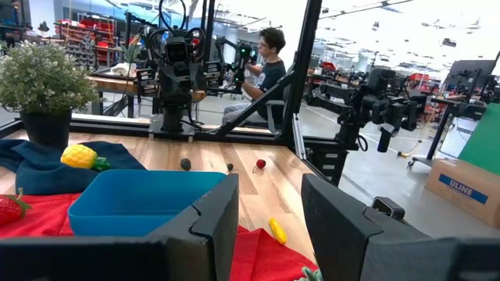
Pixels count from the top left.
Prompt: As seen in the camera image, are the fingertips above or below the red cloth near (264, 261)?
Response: above

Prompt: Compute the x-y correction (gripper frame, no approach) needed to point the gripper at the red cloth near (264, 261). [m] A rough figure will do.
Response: 0.01m to the right, then 0.20m down

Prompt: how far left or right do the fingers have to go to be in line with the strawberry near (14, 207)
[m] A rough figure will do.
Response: 0.32m to the left

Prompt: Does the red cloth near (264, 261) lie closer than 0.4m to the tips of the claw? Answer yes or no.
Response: yes

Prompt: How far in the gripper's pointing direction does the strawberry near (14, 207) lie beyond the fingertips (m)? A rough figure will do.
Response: 0.18m

